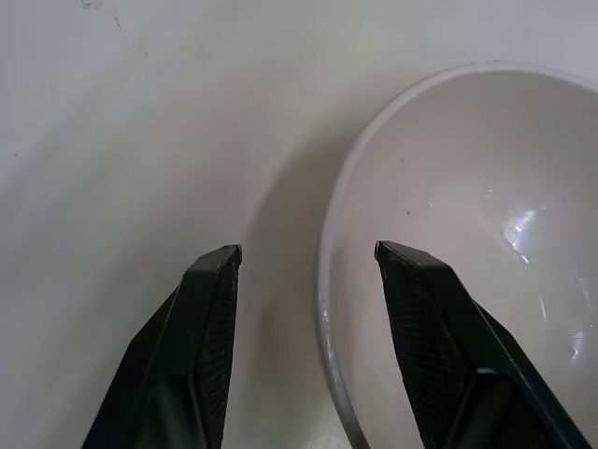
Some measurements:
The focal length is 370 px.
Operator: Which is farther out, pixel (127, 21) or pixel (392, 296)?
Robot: pixel (127, 21)
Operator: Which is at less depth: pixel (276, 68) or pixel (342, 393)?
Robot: pixel (342, 393)
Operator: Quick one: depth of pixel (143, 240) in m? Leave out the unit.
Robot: 0.13
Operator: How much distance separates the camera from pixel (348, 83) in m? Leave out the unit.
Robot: 0.17
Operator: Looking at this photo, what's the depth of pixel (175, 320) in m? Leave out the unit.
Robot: 0.07
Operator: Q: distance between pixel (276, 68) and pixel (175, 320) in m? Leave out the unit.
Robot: 0.13
